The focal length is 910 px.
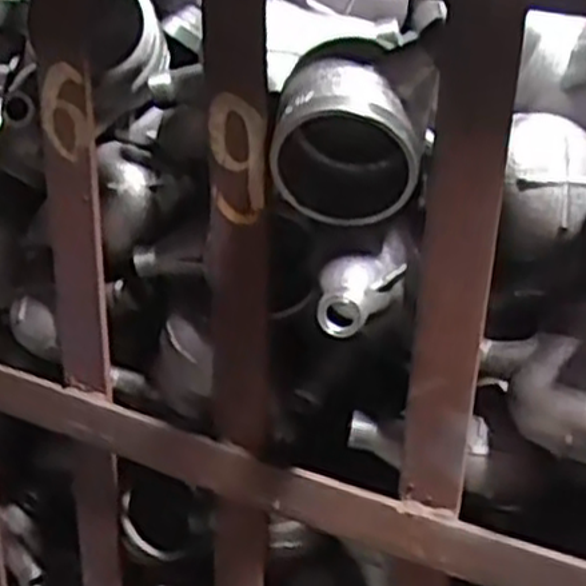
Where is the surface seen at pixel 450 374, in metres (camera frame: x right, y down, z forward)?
(0.092, 0.048, 0.525)

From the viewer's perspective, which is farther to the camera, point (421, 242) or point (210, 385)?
point (210, 385)

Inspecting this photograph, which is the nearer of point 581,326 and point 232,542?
point 581,326

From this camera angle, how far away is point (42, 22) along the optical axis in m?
0.559

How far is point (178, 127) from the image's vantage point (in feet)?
2.005

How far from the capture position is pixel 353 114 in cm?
44.9

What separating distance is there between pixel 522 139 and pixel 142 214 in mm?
264

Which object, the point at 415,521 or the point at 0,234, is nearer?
the point at 415,521

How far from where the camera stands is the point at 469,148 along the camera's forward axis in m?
0.477

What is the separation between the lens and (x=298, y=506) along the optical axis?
1.974 feet

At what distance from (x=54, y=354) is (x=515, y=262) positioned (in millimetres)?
341

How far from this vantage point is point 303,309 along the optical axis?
0.580m

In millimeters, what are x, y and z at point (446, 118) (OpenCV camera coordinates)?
(81, -93, 476)

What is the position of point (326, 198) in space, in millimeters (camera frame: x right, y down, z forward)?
(20, -56, 533)

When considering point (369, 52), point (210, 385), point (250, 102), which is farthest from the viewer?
point (210, 385)

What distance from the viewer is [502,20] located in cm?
42.4

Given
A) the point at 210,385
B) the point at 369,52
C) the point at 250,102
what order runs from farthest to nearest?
the point at 210,385 > the point at 250,102 > the point at 369,52

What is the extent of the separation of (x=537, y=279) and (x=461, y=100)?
5.35 inches

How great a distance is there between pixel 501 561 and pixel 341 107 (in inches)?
11.43

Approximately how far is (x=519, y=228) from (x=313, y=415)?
0.650ft

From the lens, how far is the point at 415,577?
0.603 metres

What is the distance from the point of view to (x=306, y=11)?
0.569 metres

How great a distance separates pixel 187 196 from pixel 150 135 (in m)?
0.060
